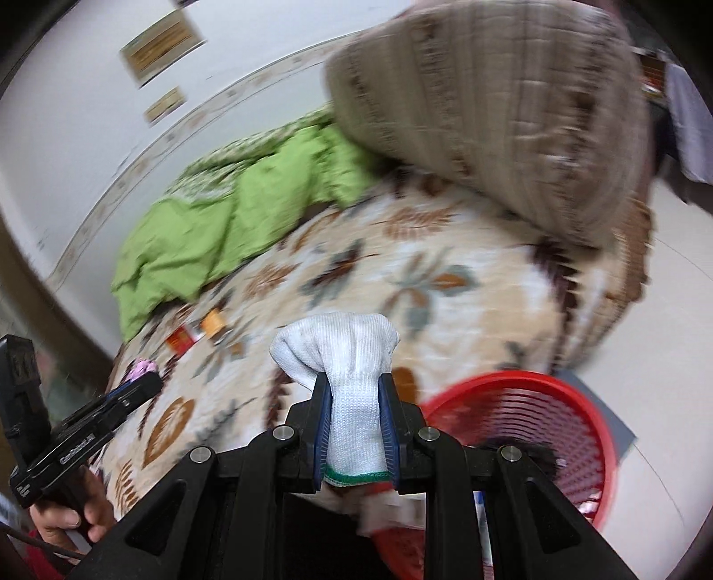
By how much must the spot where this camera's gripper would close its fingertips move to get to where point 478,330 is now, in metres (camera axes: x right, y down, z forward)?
(0.137, -0.012, 0.145)

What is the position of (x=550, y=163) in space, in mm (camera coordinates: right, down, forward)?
(211, -153, 203)

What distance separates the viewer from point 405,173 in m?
0.704

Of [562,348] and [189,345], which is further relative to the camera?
[189,345]

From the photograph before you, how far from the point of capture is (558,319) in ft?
0.809

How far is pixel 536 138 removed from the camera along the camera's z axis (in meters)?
0.204

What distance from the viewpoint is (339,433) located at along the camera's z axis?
3.91 inches

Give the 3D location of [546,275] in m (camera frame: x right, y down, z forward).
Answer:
(0.237, -0.038, 0.271)

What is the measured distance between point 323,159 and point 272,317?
21.14 inches

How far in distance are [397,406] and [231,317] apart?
0.544 meters

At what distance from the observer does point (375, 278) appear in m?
0.418

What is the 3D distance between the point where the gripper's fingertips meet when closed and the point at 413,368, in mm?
166

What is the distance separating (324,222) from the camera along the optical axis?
0.701m

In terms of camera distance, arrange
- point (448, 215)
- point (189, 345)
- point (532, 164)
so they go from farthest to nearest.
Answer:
point (189, 345), point (448, 215), point (532, 164)

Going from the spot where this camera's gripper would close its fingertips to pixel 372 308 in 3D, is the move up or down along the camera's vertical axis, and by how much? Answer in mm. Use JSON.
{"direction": "up", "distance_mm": 36}

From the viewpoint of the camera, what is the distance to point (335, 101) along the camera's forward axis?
594mm

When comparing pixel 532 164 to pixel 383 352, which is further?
pixel 532 164

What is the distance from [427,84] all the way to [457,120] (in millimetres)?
86

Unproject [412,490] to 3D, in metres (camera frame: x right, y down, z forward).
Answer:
(0.017, 0.051, 0.062)

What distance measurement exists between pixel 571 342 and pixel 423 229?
313 mm

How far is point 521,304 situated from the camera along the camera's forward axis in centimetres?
26.8

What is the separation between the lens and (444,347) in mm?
280

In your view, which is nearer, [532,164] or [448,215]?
[532,164]

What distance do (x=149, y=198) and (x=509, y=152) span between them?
1214 mm

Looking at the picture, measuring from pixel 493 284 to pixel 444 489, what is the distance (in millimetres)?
300

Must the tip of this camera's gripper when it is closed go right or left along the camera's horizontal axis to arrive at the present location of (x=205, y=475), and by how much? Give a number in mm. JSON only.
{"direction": "left", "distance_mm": 39}

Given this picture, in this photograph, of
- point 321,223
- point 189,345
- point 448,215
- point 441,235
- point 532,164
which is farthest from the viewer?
point 321,223
